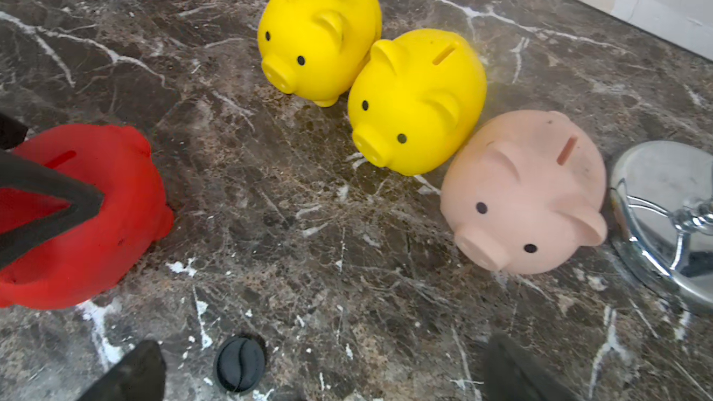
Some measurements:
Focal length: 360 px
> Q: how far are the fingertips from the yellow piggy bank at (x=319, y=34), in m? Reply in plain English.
Right now, the yellow piggy bank at (x=319, y=34) is 0.231 m from the gripper tips.
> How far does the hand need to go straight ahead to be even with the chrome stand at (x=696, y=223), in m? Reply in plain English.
Measured along the approach axis, the fingertips are short of the chrome stand at (x=696, y=223) by 0.189 m.
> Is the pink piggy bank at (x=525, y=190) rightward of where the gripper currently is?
yes
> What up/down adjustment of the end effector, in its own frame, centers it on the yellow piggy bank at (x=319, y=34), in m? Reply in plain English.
For the arm to point straight at the yellow piggy bank at (x=319, y=34), its up/down shift in the end effector's frame is 0.040 m up.
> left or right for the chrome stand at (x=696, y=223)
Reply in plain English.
To grasp the chrome stand at (x=696, y=223), the jaws have to slide right.
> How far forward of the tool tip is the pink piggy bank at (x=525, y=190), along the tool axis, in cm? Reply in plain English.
Moving straight along its axis, the tool tip reaches the level of the pink piggy bank at (x=525, y=190) after 13.2 cm.
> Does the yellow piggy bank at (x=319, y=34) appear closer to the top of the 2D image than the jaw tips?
Yes.
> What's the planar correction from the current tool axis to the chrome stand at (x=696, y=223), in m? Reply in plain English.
To line the gripper up with the chrome stand at (x=696, y=223) in its own frame, it should move 0.316 m right and 0.099 m down.
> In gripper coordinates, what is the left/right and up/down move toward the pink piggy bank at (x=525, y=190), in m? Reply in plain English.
To line the gripper up with the pink piggy bank at (x=525, y=190) in its own frame, it should move 0.126 m right and 0.033 m down.
